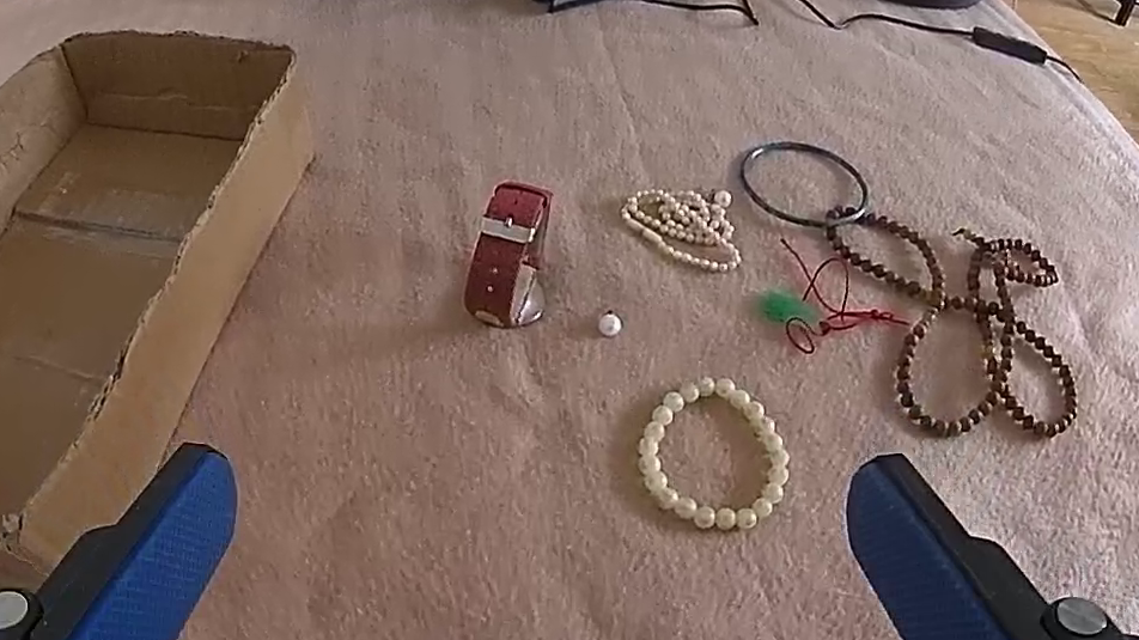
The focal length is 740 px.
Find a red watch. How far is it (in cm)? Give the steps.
Position in the image: (503, 281)
Endpoints: (502, 325), (512, 182)
Span in the image = sqrt((512 - 502)^2 + (325 - 182)^2) = 143 px
Physical span: about 5.5 cm
Distance from the camera = focal length * physical span / span in the image = 740 * 5.5 / 143 = 28.5 cm
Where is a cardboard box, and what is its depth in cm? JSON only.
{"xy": [4, 357], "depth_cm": 26.5}
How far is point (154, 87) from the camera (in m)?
0.361
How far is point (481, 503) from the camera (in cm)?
24.8
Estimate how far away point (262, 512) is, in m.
0.240
